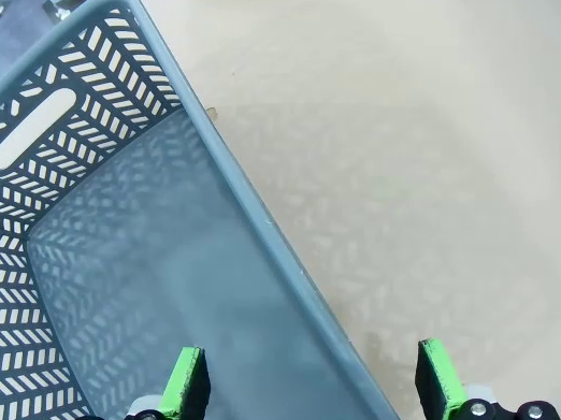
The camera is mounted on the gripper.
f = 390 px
In this image, the depth of the point at 5,97 is roughly 18.6 centimeters.
The point at 4,278 is at a depth of 25.2 centimeters.
Looking at the point at 407,387 and the point at 245,121, the camera sits closer to the point at 407,387.
The range from the camera to the point at 306,344 is 23.6 centimeters.
The point at 290,66 lies at roughly 28.5 centimeters from the camera.
